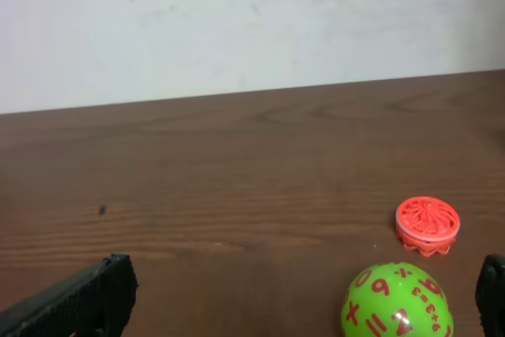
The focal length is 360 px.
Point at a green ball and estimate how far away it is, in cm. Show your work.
Position in the image: (394, 308)
Edges: (343, 304), (447, 304)
Apparent size = 447 − 343 = 104 px
Actual size ≈ 6.0 cm
Distance from the camera = focal length × actual size ÷ apparent size = 360 × 6.0 ÷ 104 = 20.8 cm
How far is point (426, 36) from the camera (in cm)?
56.8
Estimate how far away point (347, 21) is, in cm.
54.9
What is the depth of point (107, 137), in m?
0.515
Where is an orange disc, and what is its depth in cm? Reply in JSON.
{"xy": [426, 217], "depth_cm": 30.3}
